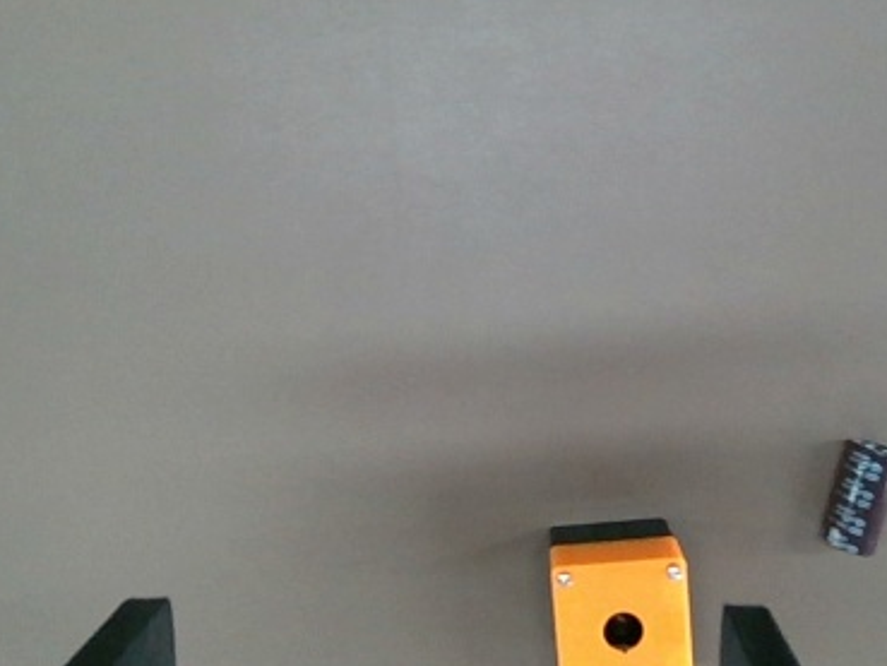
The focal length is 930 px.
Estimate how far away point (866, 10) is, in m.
0.523
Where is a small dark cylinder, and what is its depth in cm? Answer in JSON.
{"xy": [861, 494], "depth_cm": 52.9}
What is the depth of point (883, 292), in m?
0.540
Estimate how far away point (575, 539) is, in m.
0.539
